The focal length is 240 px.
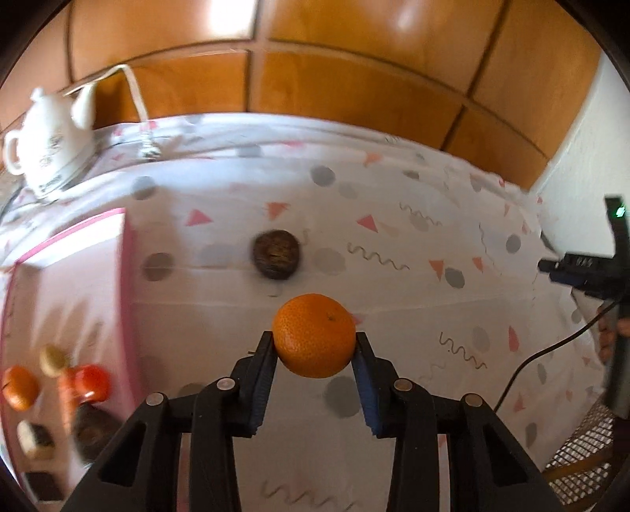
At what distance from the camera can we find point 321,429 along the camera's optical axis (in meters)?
0.139

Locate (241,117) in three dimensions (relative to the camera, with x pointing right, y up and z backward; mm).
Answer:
(-116, 252, -317)

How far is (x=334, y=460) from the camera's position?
0.127m

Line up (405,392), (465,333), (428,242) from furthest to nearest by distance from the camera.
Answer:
(428,242) → (465,333) → (405,392)

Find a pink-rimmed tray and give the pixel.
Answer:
(59,307)

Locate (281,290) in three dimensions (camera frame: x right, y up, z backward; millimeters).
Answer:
(-26, -13, -195)

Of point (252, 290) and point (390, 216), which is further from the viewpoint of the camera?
point (390, 216)

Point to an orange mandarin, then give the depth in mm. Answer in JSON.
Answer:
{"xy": [314, 335], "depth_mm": 99}

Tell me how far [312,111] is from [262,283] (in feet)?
1.051

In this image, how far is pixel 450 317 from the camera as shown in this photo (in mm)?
214

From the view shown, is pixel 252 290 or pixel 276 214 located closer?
pixel 252 290

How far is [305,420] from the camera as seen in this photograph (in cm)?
14.1

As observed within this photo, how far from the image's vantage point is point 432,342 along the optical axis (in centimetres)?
19.5

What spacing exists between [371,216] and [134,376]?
10.93 inches

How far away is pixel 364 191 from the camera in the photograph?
294mm

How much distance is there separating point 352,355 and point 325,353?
1.5 cm

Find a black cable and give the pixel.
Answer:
(551, 348)

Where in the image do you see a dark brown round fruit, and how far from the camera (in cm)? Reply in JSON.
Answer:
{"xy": [278, 255], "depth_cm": 18.9}

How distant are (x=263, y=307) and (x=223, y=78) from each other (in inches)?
14.26

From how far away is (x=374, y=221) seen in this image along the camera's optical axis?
0.269 metres

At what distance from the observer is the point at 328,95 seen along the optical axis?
12.52 inches

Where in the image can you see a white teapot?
(47, 146)
